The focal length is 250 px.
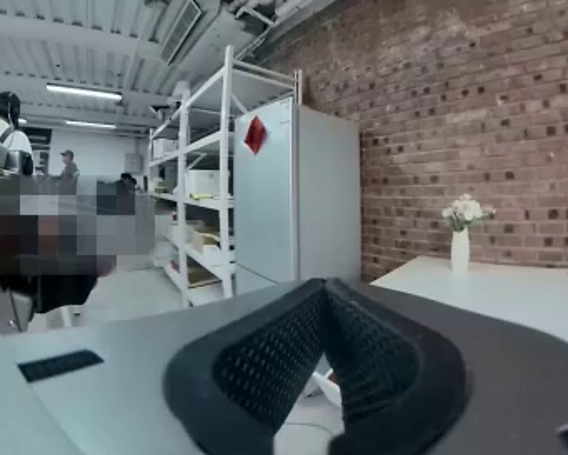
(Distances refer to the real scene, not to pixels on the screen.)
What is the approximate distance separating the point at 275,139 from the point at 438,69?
0.927m

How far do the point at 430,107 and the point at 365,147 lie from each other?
1.522 ft

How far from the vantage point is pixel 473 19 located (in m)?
0.735

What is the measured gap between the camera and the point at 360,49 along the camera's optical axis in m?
1.305

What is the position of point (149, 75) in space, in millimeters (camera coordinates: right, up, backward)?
(-2390, 2385, -3585)

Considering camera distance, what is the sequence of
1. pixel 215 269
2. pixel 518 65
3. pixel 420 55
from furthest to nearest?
pixel 215 269, pixel 420 55, pixel 518 65

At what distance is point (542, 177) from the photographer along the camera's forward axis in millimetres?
714

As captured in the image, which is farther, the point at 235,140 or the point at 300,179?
the point at 235,140

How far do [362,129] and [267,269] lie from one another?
983 mm

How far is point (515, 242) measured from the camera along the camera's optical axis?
0.854 meters

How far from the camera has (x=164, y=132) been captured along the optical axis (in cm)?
340.6

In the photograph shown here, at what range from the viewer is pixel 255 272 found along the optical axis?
1357 mm

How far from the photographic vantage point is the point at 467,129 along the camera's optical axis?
36.40 inches

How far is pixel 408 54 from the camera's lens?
1062 millimetres

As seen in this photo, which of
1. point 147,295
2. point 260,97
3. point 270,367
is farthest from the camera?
point 147,295

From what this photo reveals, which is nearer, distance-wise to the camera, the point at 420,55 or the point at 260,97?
the point at 420,55

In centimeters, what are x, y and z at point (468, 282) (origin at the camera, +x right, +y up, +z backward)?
(68.4, -24.7, -82.8)

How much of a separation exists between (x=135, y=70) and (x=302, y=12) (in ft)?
10.403

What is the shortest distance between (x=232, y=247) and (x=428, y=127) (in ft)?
4.747

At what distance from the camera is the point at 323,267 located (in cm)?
127.4

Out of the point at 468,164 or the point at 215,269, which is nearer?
the point at 468,164

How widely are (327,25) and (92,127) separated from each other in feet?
16.969

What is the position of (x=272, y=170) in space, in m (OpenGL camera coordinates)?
(-0.058, 0.258, -1.152)
